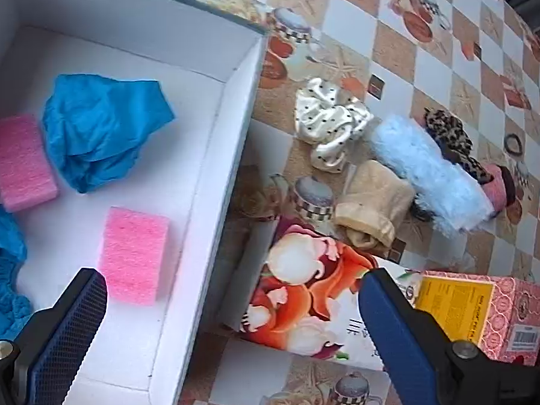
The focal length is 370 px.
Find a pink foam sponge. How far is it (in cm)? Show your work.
Position in the image: (132, 254)
Opposite edges: (101, 251), (162, 261)
Apparent size = sqrt((162 - 101)^2 + (261 - 251)^2) = 62 px
True size: about 4.6 cm
Depth = focal length * true size / apparent size = 370 * 4.6 / 62 = 27.5 cm
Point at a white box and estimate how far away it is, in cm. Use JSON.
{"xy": [38, 21], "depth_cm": 27.2}
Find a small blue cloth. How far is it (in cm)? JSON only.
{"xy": [98, 121], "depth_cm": 23.8}
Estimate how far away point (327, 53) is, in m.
0.36
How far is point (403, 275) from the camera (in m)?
0.28
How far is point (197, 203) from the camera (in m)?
0.29
